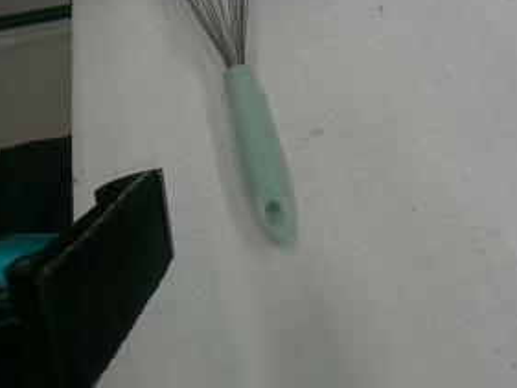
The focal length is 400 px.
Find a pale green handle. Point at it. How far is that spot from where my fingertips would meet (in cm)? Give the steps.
Where the fingertips would meet: pixel (347, 190), depth: about 11.2 cm
Pale green handle: pixel (260, 155), depth: about 24.5 cm
Forward = object depth - fingertip depth = 24.5 - 11.2 = 13.3 cm
Right of the fingertips: about -4.3 cm
Down from the fingertips: about -1.3 cm
Total distance = sqrt(forward^2 + right^2 + down^2) = sqrt(13.3^2 + (-4.3)^2 + (-1.3)^2) = 14.0 cm
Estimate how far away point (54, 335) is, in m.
0.06
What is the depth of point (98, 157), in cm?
26.8
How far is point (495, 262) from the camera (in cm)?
22.6
